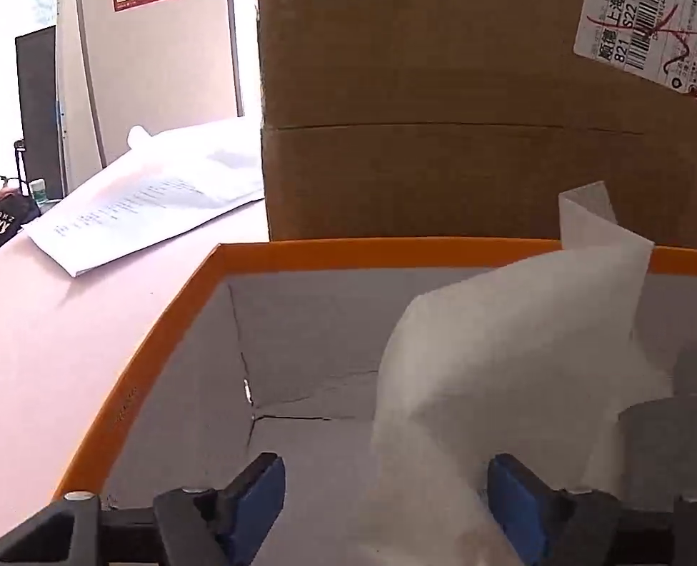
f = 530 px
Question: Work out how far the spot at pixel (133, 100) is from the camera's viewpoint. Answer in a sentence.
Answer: The depth of the spot at pixel (133, 100) is 59.0 inches.

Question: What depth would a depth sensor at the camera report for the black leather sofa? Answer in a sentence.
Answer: I don't see a black leather sofa.

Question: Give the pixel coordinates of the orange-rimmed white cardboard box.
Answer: (168, 358)

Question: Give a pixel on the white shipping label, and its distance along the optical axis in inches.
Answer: (685, 23), 8.0 inches

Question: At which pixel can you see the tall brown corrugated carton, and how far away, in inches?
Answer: (418, 73), 8.8 inches

